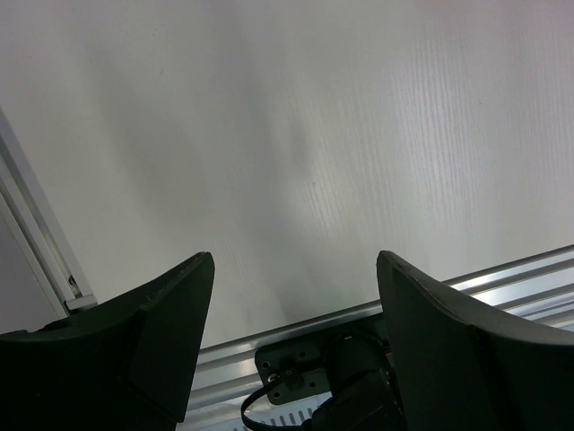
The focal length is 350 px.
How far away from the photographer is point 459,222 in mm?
341

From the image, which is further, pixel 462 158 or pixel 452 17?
pixel 462 158

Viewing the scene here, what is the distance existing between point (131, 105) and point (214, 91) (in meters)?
0.07

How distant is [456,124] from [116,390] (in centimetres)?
32.6

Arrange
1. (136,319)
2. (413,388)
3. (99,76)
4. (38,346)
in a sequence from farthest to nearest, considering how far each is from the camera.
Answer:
1. (99,76)
2. (413,388)
3. (136,319)
4. (38,346)

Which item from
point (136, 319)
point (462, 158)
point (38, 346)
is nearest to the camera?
point (38, 346)

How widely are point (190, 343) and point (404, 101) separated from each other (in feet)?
0.89

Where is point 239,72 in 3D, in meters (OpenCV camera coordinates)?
(-0.043, -0.119, 0.289)

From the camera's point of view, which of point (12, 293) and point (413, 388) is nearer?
point (413, 388)

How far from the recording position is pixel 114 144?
29.8 cm

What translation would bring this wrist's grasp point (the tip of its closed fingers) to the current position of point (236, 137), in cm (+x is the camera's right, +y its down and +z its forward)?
(-4.9, -8.7, 15.4)

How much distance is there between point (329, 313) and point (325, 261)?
59 millimetres

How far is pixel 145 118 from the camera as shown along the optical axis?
0.965ft

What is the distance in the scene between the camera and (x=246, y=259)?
337 millimetres

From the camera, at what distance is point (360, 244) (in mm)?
341

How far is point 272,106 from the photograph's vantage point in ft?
0.98

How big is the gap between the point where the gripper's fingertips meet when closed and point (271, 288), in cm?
20.6

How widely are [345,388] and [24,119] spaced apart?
353 millimetres

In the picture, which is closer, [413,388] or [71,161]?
[413,388]

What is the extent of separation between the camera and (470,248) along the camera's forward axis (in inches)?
13.79

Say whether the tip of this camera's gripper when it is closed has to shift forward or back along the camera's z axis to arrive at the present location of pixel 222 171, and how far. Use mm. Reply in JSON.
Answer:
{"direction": "forward", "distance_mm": 162}

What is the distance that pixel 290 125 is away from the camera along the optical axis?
304 millimetres

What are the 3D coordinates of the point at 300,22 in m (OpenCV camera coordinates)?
(0.007, -0.156, 0.281)

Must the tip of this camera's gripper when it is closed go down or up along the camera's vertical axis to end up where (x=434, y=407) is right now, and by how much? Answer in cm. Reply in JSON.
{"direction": "down", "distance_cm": 2.9}

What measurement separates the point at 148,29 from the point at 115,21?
2.6 cm

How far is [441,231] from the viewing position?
0.34 m

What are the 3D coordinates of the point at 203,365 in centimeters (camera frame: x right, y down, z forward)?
(-9.3, 15.6, 36.7)
